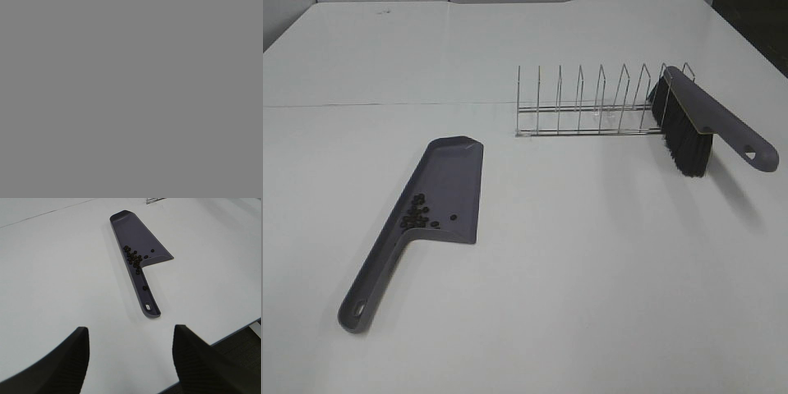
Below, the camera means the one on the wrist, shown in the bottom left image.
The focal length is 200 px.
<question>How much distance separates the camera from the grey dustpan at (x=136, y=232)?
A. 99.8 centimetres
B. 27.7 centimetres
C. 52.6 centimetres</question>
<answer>C</answer>
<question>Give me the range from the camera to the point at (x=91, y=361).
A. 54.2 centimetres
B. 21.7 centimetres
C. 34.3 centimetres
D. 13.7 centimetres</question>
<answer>C</answer>
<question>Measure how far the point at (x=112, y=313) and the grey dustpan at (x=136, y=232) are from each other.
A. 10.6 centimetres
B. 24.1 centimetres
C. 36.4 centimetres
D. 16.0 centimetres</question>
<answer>B</answer>
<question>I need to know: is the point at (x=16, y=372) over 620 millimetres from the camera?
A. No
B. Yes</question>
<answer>A</answer>
